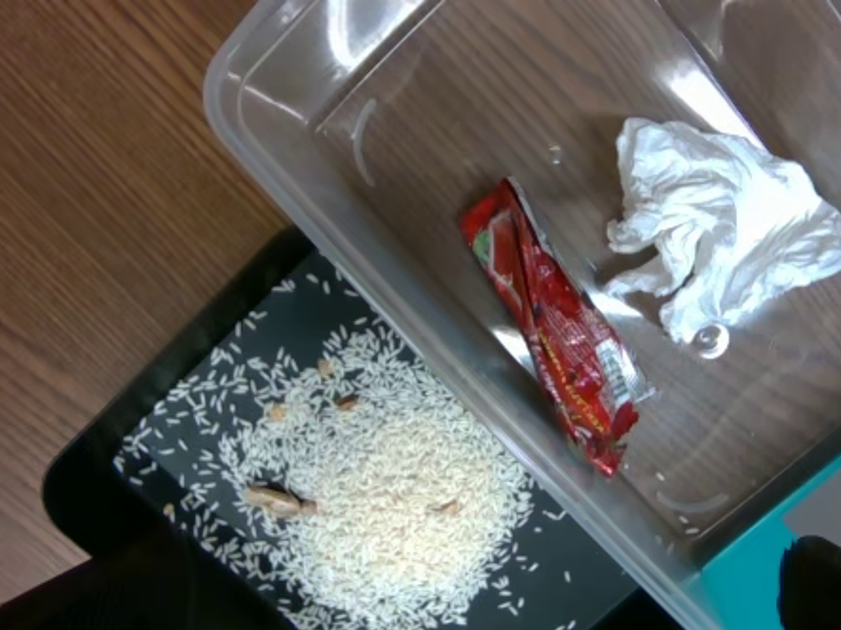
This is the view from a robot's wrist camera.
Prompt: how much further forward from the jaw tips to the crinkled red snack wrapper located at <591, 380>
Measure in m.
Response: 0.19

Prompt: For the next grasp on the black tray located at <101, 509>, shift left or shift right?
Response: left

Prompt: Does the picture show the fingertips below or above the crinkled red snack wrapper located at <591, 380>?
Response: Below.

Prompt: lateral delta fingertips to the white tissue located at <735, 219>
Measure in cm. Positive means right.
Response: 10

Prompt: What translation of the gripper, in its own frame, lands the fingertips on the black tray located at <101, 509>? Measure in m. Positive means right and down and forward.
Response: (-0.19, 0.13, 0.16)

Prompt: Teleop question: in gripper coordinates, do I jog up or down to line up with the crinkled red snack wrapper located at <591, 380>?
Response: down

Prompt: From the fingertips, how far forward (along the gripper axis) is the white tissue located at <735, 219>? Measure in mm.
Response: 173

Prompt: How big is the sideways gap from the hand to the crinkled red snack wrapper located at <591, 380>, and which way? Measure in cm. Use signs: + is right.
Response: 5

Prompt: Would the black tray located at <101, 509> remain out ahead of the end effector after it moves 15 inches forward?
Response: No.

